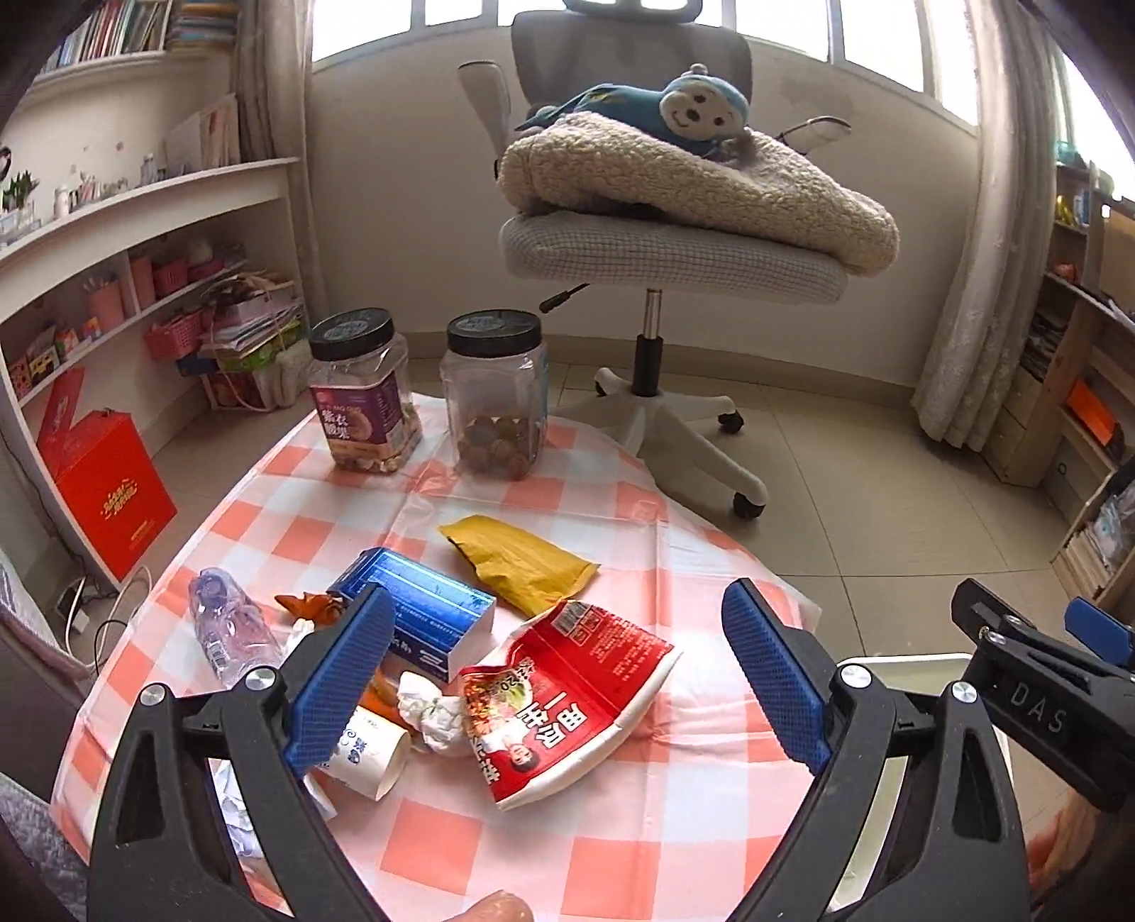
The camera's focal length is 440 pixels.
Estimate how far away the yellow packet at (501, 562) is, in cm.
37.5
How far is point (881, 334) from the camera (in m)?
1.074
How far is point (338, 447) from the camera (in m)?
0.456
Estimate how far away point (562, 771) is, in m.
0.199
